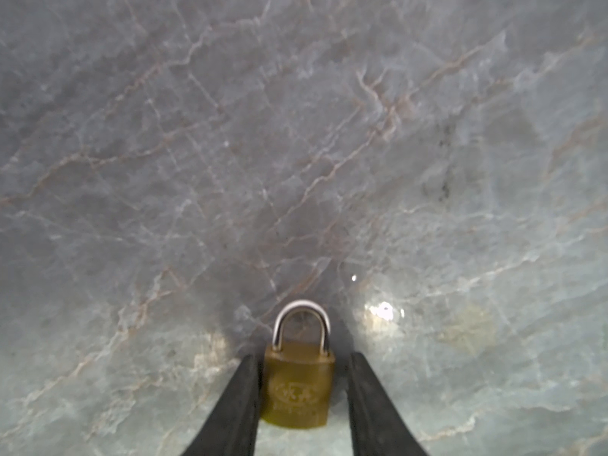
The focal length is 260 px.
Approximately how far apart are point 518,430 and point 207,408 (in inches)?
4.96

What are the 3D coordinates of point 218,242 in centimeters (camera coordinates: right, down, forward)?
(-3.1, 0.5, 9.1)

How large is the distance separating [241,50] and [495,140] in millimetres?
92

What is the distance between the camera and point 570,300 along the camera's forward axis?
0.330 ft

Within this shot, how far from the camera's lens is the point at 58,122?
84 millimetres

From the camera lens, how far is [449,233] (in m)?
0.095

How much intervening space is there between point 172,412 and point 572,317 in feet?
0.522

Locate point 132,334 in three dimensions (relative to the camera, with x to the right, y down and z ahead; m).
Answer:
(-0.064, 0.037, 0.095)

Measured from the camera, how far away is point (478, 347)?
102mm

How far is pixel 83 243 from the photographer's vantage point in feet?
0.293

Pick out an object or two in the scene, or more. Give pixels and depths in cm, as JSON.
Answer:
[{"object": "brass padlock", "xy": [298, 385], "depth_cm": 9.1}, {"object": "grey marble table", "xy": [285, 158], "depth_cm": 8.8}]

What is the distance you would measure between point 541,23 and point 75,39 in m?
0.153

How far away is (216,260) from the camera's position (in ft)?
0.303

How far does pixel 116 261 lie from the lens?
0.298 feet

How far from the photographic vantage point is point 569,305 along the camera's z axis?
101mm
